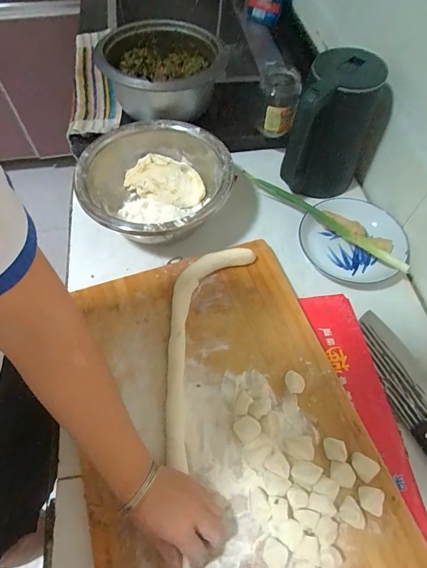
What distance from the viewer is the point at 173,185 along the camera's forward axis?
26.94 inches

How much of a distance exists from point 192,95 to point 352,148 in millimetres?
321

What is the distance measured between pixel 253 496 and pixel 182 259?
38.0 cm

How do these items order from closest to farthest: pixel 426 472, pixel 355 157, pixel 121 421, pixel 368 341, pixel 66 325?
pixel 66 325, pixel 121 421, pixel 426 472, pixel 368 341, pixel 355 157

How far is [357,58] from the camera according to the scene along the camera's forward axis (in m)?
0.565

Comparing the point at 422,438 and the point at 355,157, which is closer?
the point at 422,438

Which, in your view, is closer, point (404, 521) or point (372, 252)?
point (404, 521)

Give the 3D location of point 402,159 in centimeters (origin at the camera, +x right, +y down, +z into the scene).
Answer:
(36.1, -23.8, 66.6)

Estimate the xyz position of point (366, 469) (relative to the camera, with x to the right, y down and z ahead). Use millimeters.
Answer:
(192, 233, 436)

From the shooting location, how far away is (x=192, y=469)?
0.441 meters

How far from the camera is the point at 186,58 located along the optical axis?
0.811 m

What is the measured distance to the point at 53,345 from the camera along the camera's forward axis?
0.310 m

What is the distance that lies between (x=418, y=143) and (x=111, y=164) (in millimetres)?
590

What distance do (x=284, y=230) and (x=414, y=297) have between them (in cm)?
25.7

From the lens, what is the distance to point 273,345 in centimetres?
53.0

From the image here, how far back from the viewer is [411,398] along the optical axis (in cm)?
51.0

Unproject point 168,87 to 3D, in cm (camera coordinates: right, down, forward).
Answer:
(-8.5, -37.0, 65.3)

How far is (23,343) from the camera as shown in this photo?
1.013 feet

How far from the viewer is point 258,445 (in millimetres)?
453

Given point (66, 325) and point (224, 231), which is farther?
point (224, 231)

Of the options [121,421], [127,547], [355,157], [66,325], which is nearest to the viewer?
[66,325]

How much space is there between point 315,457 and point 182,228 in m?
0.385

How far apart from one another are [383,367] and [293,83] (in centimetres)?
54.3
